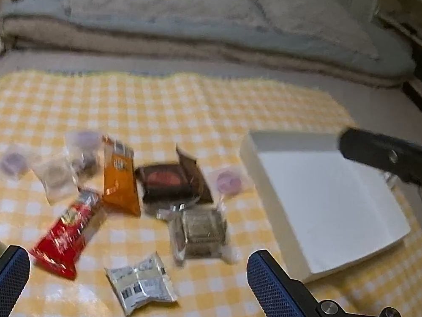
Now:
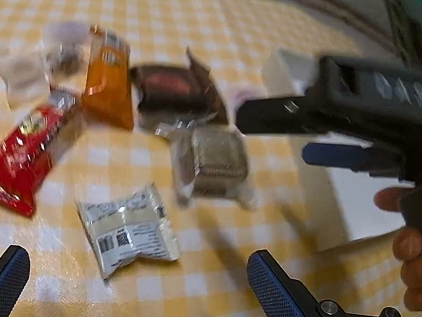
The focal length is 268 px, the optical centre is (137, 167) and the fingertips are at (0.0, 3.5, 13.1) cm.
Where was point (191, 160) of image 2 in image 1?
[182, 233]
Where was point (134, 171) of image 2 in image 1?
[143, 245]
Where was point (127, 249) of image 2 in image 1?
[141, 295]
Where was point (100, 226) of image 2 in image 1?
[122, 282]
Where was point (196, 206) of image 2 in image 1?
[189, 265]
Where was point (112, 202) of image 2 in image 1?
[129, 266]
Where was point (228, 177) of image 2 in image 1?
[211, 242]
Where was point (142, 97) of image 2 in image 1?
[145, 192]
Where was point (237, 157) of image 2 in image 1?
[216, 227]
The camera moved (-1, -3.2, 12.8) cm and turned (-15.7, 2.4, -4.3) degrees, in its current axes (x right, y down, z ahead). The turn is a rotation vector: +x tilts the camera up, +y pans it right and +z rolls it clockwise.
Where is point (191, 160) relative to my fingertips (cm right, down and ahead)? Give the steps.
Match in image 1: (182, 233)
Lens distortion: small
Without the rotation = (182, 233) rotated by (15.7, -2.4, 4.3) degrees = (167, 161)
Shift in x = 167 - 191 = -24 px
Pixels from centre = 167 - 137 = 30 px
Depth = (focal length * move right - pixels from centre * move ahead) / shift = (268 * (-1) - 30 * 12.8) / (-24) = (-268 - 384) / (-24) = -652 / (-24) = 27.2 cm
Right of the camera = (x - centre x) * depth / focal length = (191 - 137) * 27.2 / 268 = 5.5 cm
Down from the camera = (y - centre y) * depth / focal length = (160 - 167) * 27.2 / 268 = -0.7 cm
From the fingertips = (right, down, depth) - fingertips = (5.5, -0.7, 27.2) - (0.0, 3.5, 13.1) = (5.5, -4.2, 14.1) cm
Is that point where the fingertips would close? no
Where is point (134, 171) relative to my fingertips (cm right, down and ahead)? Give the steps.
Match in image 1: (143, 245)
Lens distortion: small
Without the rotation = (143, 245) rotated by (15.7, -2.4, 4.3) degrees = (129, 169)
Shift in x = 129 - 134 = -5 px, too small to triangulate
Depth: about 29.3 cm
Right of the camera = (x - centre x) * depth / focal length = (134 - 137) * 29.3 / 268 = -0.3 cm
Down from the camera = (y - centre y) * depth / focal length = (171 - 167) * 29.3 / 268 = 0.4 cm
From the fingertips = (right, down, depth) - fingertips = (-0.3, 0.4, 29.3) - (0.0, 3.5, 13.1) = (-0.3, -3.1, 16.2) cm
Is that point where the fingertips would close? no
